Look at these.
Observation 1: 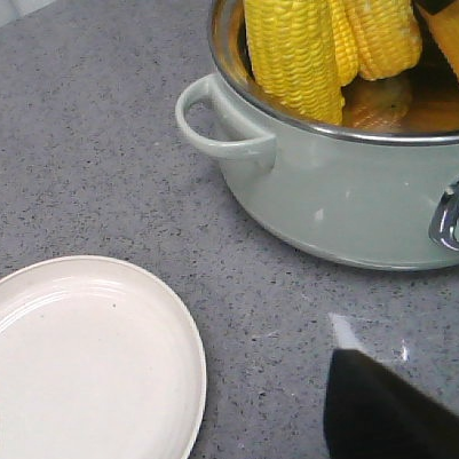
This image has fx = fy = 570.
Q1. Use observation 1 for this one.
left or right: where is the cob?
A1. Right.

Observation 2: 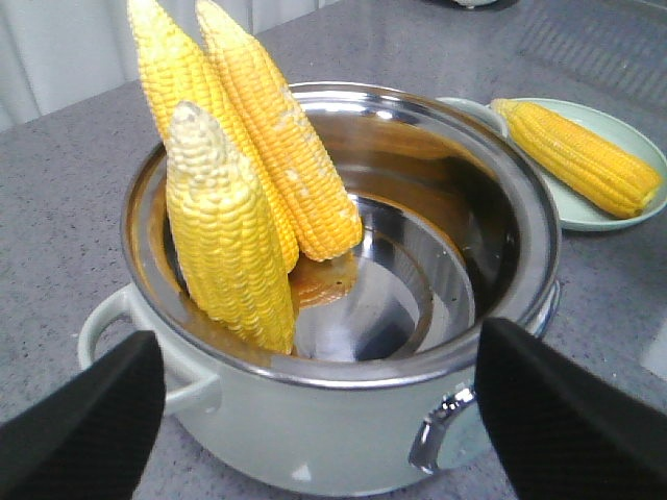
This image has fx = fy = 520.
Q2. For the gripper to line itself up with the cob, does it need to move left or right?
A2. Left.

